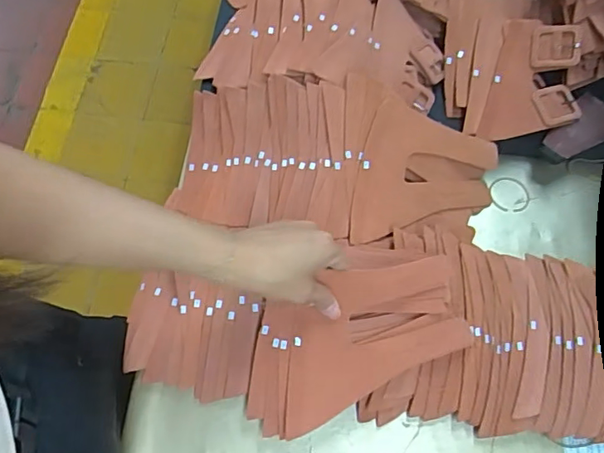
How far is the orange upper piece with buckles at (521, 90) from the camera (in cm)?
60.7
